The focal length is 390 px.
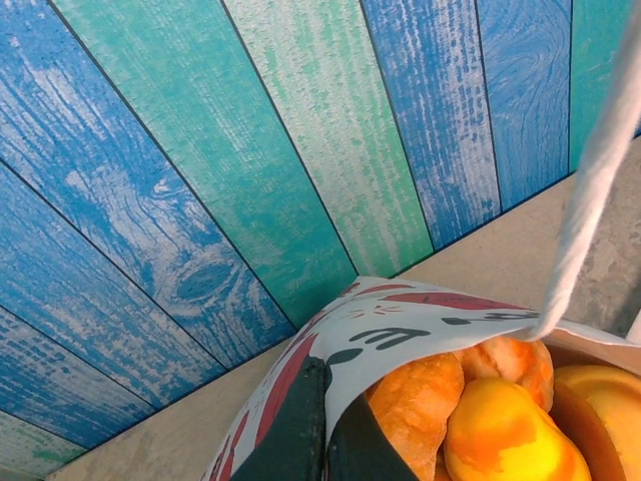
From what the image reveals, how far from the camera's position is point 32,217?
30.0 centimetres

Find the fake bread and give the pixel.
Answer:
(416, 406)

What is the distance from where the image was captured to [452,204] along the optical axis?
1.441 ft

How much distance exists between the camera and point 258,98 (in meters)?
0.310

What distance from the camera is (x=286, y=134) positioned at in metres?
0.334

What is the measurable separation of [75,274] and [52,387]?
146 millimetres

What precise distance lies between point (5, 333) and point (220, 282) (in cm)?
19.1

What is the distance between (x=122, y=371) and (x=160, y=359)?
40mm

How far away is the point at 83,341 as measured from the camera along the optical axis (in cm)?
37.7

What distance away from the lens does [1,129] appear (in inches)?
10.34

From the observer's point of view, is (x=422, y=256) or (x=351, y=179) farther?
(x=422, y=256)

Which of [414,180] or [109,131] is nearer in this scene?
[109,131]

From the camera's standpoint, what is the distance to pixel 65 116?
27.1cm

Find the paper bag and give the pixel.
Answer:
(401, 327)

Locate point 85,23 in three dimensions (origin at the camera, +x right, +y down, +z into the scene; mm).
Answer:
(-152, -139, 247)

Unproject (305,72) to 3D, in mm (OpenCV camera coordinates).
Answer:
(-13, -134, 310)

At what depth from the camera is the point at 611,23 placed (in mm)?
376

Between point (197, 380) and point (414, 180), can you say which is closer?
point (414, 180)

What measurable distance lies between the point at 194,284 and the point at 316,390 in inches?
13.24
